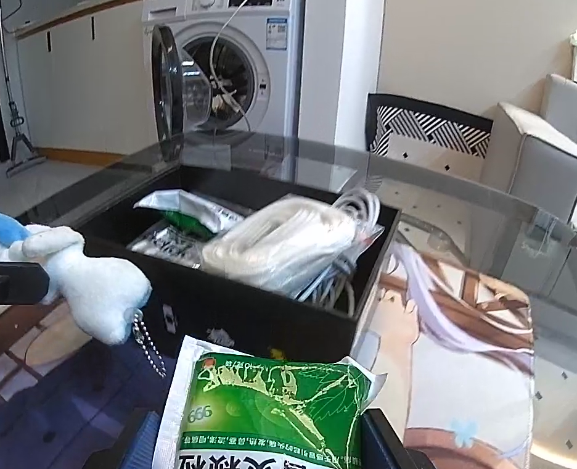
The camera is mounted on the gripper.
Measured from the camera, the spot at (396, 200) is five hundred fifty millimetres away.
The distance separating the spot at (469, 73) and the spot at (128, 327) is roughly one thousand six hundred twenty-nine millimetres.
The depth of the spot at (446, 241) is four hundred sixty-four millimetres.
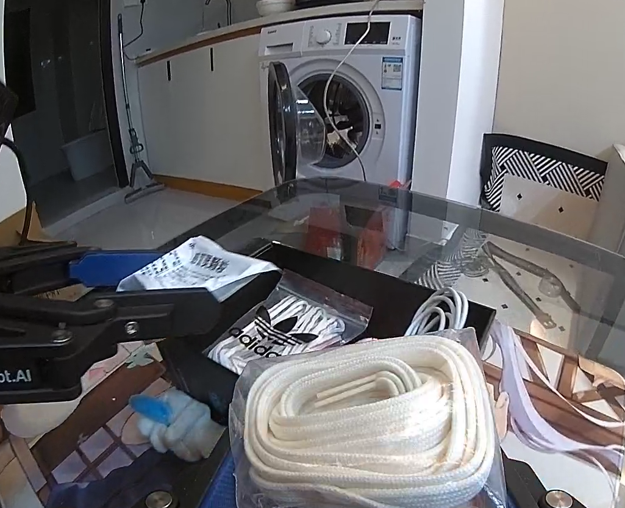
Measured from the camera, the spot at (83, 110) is two thousand six hundred thirty-nine millimetres away.
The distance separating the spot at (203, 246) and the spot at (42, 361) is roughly one hundred twenty-six millimetres.
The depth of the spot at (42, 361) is eighty-three millimetres.
